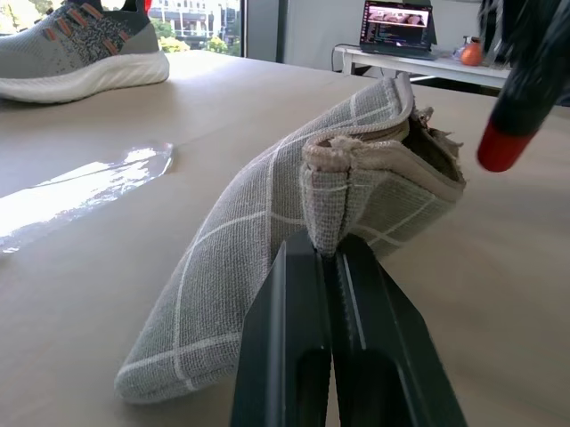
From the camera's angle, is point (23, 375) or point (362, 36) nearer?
point (23, 375)

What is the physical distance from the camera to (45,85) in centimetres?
34.0

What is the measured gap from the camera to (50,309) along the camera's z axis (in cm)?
13.2

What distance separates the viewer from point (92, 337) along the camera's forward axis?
12.0cm

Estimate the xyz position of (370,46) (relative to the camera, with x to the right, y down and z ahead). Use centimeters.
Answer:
(29.2, -57.6, 118.2)

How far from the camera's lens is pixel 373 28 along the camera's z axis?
117.4 centimetres

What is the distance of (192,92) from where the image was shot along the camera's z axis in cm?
45.4

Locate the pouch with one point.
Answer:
(293, 228)

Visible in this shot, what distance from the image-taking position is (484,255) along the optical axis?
0.178 m

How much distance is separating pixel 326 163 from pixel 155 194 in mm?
170

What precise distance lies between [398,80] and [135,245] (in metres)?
0.137

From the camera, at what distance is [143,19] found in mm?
432

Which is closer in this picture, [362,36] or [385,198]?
[385,198]

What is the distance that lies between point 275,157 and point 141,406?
9.0cm

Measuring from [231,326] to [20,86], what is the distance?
359 mm

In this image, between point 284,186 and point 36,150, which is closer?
point 284,186

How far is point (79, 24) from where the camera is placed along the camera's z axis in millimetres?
371

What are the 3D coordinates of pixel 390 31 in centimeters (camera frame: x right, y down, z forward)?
(36.0, -63.0, 118.6)
